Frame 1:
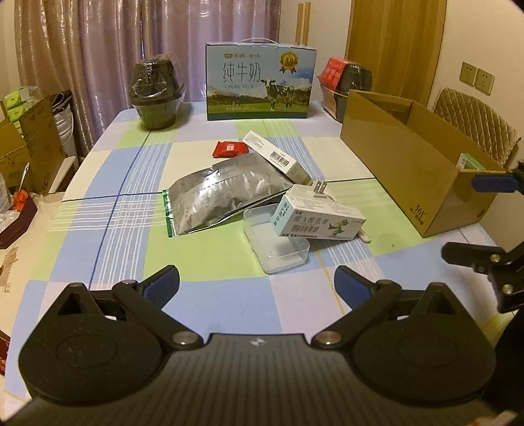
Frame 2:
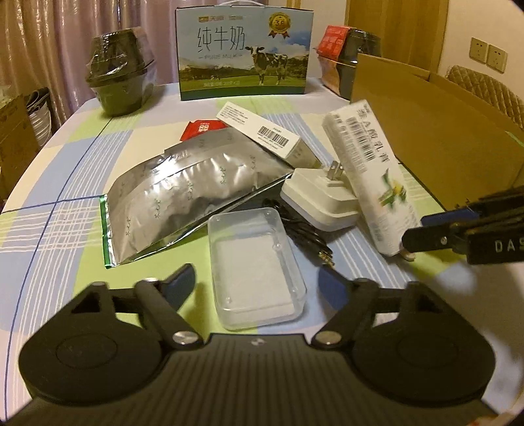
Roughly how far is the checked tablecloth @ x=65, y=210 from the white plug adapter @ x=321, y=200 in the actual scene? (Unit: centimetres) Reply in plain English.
Roughly 27.6 centimeters in a straight line.

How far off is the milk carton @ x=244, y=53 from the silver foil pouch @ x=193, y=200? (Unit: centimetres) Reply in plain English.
~37.2 centimeters

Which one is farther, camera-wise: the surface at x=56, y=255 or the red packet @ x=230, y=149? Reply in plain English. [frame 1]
the red packet @ x=230, y=149

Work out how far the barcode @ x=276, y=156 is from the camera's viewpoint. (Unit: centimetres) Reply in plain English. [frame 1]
Estimated at 36.4 centimeters.

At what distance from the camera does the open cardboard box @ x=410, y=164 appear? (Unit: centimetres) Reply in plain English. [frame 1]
Close to 33.7 centimeters.

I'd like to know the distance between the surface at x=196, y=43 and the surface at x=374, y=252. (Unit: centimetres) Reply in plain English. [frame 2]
Best guess: 45.1 centimeters.

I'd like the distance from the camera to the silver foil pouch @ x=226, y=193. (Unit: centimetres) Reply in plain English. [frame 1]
The depth is 32.6 centimeters.

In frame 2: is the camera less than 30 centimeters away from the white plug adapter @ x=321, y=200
yes

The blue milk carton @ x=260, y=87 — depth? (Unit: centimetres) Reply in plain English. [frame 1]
Around 55.7 centimeters.

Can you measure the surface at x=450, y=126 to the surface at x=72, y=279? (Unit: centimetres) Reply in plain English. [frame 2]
It comes to 41.7 centimeters.

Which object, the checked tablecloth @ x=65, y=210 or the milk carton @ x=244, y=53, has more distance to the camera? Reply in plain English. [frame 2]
It would be the milk carton.

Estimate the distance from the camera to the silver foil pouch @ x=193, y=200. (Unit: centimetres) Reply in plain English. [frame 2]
Somewhere near 19.5 centimeters.

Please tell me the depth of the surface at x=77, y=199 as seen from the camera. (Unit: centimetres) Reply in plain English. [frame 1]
About 34.8 centimeters from the camera.

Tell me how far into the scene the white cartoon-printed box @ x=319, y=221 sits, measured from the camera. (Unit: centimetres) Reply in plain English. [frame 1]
I'd say 27.0 centimeters.

